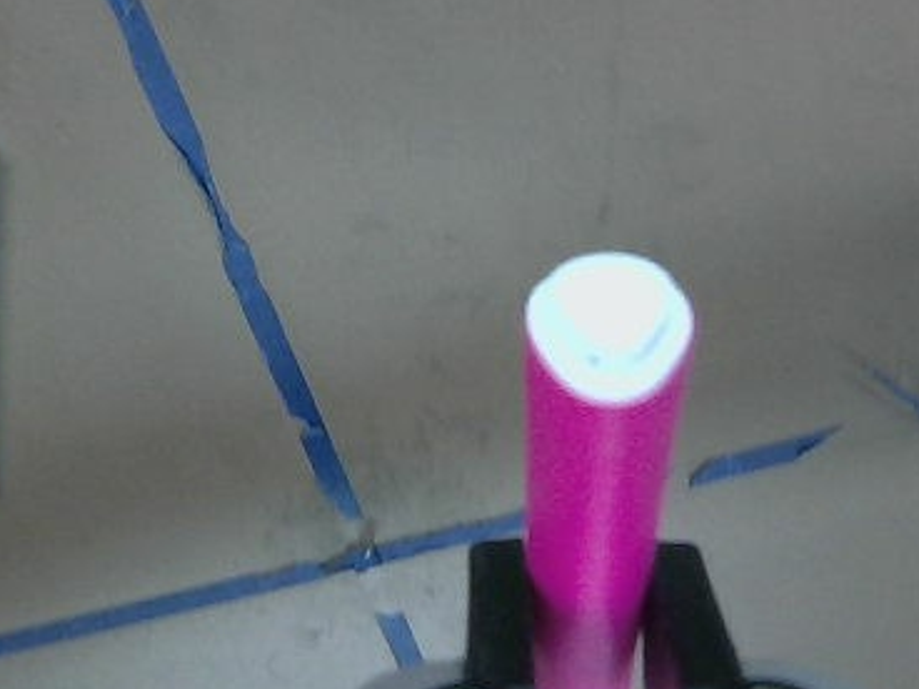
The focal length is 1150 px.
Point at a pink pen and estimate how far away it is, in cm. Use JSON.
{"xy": [608, 318], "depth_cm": 11.0}
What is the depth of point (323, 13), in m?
0.33
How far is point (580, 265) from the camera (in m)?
0.11
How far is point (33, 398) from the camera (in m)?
0.38
